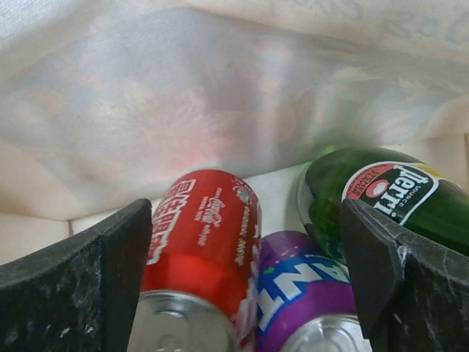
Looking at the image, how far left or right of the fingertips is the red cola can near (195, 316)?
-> 18 millimeters left
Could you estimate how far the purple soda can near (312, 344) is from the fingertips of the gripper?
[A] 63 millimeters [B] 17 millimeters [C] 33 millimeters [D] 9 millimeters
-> [A] 63 millimeters
